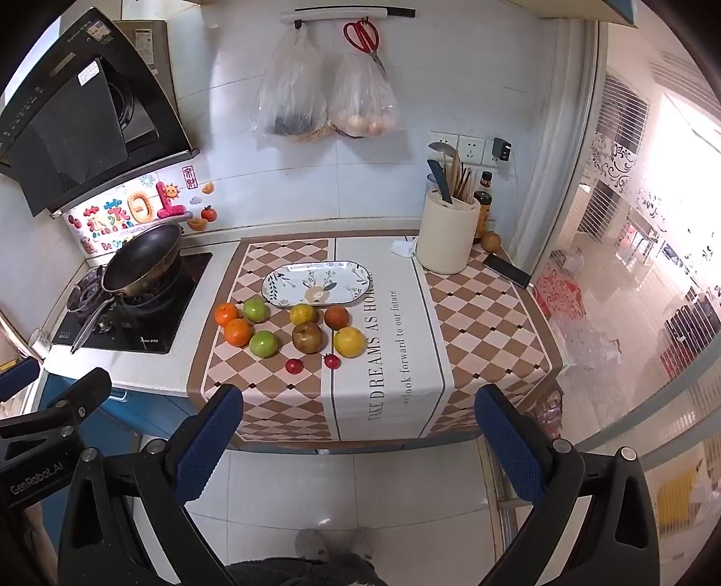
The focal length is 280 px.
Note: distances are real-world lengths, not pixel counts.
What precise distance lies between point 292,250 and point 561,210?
84.8 cm

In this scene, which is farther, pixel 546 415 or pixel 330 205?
pixel 546 415

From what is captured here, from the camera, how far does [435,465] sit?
1094 millimetres

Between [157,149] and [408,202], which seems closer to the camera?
[157,149]

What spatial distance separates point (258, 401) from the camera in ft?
1.747

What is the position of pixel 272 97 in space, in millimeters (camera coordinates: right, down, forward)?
(-194, -472, 477)

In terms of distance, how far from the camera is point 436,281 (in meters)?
0.740

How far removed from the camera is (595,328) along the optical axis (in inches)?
29.49

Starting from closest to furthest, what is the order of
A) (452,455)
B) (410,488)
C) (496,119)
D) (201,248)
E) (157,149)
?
(157,149)
(496,119)
(201,248)
(410,488)
(452,455)

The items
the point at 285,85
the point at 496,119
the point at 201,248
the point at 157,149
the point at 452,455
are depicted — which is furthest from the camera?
the point at 452,455

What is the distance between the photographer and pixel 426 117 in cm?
63.0

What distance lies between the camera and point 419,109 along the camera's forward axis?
61.3 centimetres

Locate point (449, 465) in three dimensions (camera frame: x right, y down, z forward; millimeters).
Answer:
(423, 738, 1091)

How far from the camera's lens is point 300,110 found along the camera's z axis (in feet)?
1.713

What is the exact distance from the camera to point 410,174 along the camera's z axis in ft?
2.526

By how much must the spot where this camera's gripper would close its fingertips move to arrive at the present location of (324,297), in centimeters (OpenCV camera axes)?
(-8.7, -5.9, 56.3)

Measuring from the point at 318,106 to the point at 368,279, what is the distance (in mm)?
467

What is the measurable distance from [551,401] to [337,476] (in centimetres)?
99.9

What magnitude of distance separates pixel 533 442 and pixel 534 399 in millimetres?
765

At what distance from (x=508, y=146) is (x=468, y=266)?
391 millimetres

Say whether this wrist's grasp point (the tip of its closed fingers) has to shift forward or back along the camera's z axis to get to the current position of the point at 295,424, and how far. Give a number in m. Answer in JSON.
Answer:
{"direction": "forward", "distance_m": 0.489}

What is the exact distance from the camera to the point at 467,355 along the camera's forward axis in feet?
1.910

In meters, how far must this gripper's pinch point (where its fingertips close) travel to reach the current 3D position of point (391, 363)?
0.458

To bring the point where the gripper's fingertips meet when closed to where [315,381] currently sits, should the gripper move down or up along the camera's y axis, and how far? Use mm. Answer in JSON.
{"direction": "down", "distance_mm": 115}

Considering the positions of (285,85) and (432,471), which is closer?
(285,85)

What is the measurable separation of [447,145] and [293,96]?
39.6 cm

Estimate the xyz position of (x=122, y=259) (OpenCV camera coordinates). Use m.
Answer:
(-0.779, -0.155, 0.664)
